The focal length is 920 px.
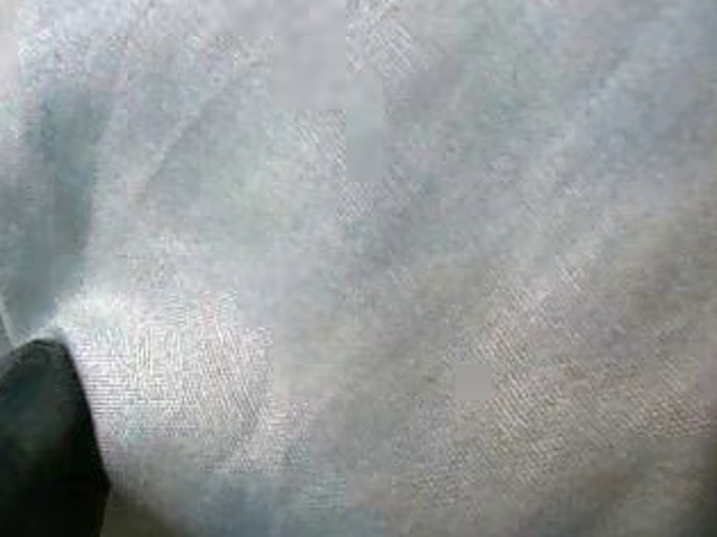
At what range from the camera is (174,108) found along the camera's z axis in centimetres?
8.3

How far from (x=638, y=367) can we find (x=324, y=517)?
0.028 meters

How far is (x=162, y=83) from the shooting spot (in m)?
0.084

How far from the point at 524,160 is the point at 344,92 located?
1.6 centimetres

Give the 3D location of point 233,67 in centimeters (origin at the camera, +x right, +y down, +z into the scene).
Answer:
(-1.0, -1.7, 7.9)

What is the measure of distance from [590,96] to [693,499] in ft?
0.099

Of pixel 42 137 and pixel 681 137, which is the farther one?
pixel 42 137

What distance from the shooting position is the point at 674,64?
0.209 ft

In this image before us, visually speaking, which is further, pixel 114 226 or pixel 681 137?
pixel 114 226

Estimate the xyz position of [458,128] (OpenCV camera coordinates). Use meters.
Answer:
(0.007, -0.010, 0.070)

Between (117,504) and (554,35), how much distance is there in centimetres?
5.7

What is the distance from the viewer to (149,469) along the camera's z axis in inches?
3.25

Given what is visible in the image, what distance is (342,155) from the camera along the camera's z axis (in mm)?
74

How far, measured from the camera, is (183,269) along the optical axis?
0.276 ft

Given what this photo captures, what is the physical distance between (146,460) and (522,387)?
0.115 ft

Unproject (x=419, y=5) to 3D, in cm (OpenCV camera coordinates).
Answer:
(0.4, -1.9, 7.2)

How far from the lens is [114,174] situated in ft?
0.292

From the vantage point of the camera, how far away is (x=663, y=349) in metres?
0.066

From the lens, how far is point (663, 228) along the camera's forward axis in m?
0.064

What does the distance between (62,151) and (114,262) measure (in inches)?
0.49

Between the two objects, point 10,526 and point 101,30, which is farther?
point 101,30
